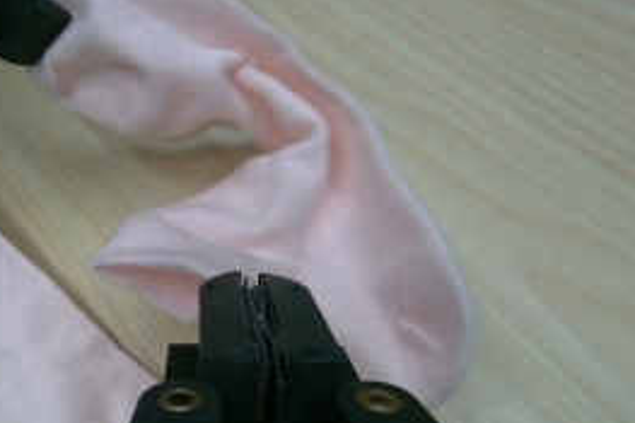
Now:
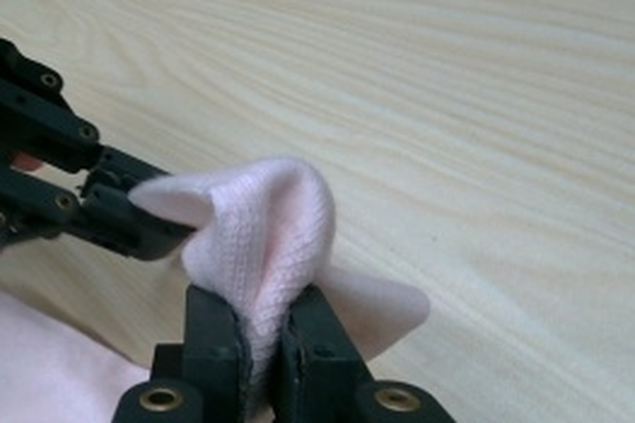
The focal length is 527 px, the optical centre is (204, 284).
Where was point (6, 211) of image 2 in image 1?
moved
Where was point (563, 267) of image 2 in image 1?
[634, 303]
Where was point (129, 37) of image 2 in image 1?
out of view
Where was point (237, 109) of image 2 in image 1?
[268, 31]
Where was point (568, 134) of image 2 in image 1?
out of view
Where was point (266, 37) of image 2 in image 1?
out of view
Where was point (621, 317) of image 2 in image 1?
out of view
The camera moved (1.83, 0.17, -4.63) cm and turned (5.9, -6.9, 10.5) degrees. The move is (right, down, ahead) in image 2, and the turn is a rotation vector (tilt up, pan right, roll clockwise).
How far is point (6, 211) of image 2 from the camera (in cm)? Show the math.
In image 1: it moved, so can't triangulate
Depth by eye: about 16.1 cm
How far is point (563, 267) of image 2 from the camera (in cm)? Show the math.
In image 1: (634, 303)
Lens distortion: small
With the camera's turn undone = (634, 303) rotated by (-5.9, 6.9, -10.5) degrees = (753, 268)
Parallax in x = 753 - 563 = 190 px
Pixels from centre = 753 - 204 = 549 px
Depth = (focal length * move right - pixels from centre * move ahead) / parallax = (527 * 1.83 - 549 * (-4.63)) / 190 = (964.41 - (-2541.87)) / 190 = 3506.28 / 190 = 18.5 cm
